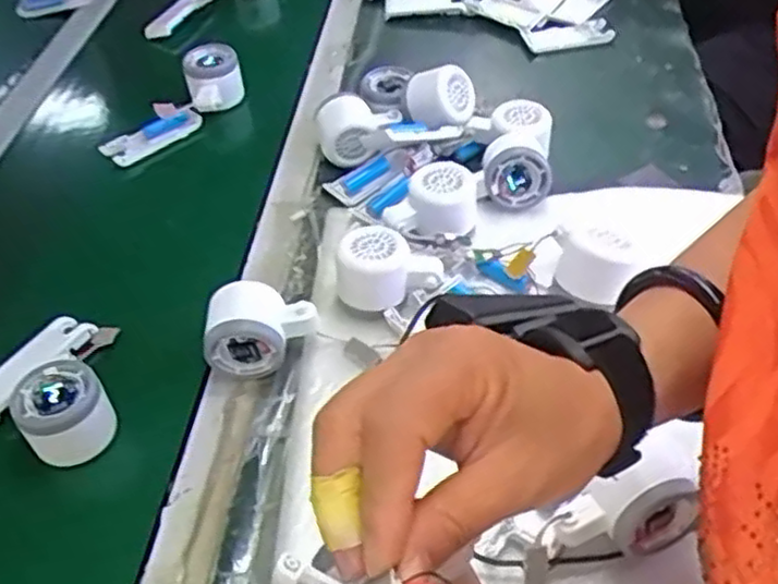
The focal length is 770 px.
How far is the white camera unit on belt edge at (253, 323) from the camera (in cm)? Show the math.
Endpoints: (204, 328), (317, 328)
Physical size ≈ 8.6 cm
Size in pixels = 317 - 204 = 113 px
Distance = focal length × physical size / size in pixels = 770 × 8.6 / 113 = 58.6 cm
